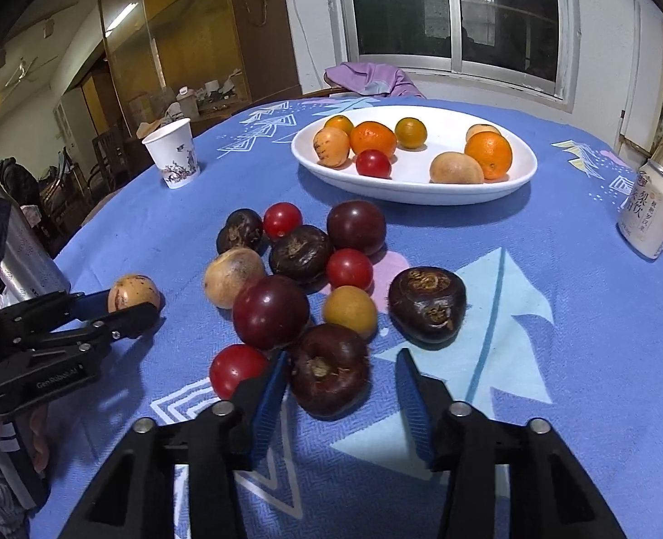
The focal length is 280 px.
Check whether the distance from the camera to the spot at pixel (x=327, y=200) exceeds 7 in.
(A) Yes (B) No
A
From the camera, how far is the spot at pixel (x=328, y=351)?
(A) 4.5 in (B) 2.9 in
A
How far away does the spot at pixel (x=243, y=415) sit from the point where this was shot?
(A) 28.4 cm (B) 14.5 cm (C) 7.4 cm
C
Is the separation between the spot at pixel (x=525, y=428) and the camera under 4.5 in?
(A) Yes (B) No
A
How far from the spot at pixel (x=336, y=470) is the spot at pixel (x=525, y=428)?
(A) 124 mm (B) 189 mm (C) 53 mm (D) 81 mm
D
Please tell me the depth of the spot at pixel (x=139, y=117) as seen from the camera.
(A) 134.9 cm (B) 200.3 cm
A
